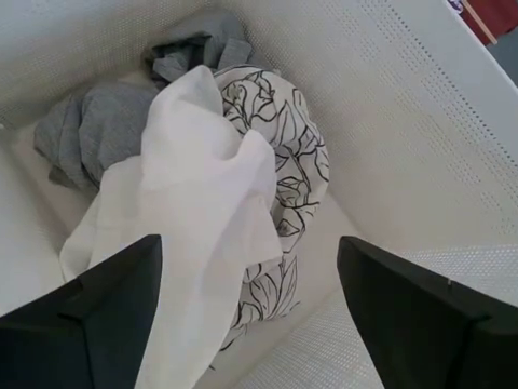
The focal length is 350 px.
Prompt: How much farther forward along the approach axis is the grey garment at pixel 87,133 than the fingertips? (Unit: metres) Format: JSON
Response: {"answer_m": 0.205}

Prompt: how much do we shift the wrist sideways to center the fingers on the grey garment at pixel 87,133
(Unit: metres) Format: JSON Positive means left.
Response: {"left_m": 0.125}

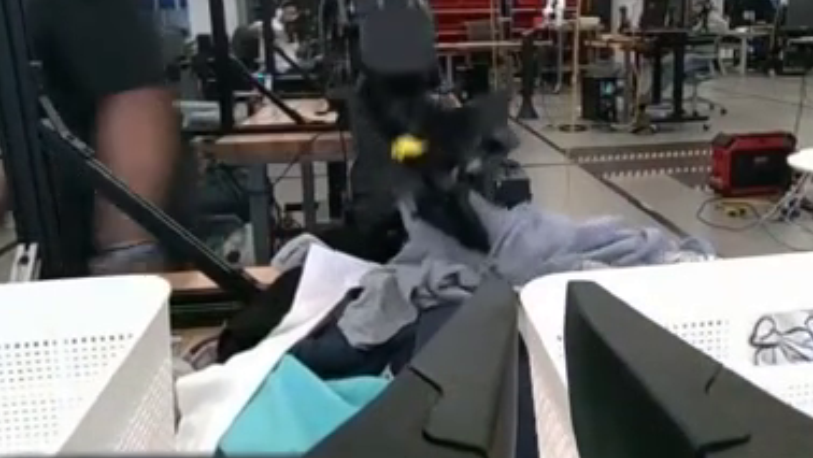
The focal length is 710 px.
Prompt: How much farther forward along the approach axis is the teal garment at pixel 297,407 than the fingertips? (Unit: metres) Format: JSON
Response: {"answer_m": 0.277}

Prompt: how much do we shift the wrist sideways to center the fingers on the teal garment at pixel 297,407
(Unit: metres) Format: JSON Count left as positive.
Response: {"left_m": 0.122}

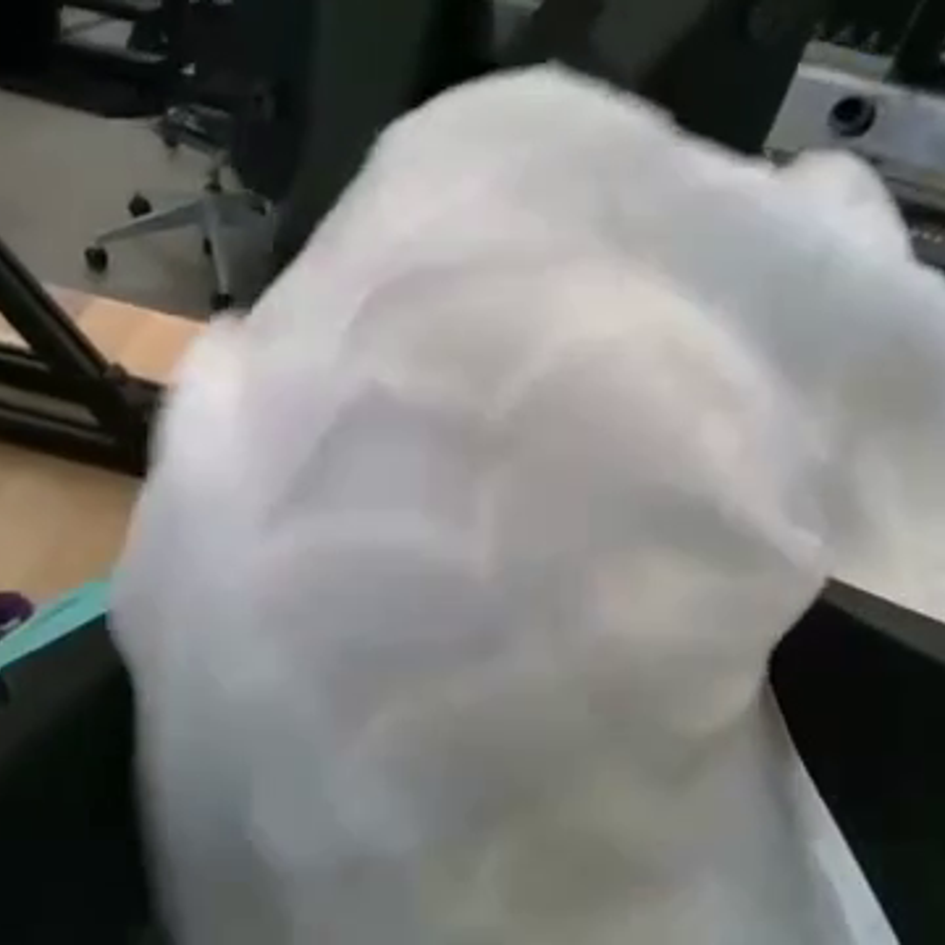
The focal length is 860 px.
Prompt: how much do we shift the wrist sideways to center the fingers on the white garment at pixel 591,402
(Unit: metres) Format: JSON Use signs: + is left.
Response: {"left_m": -0.004}

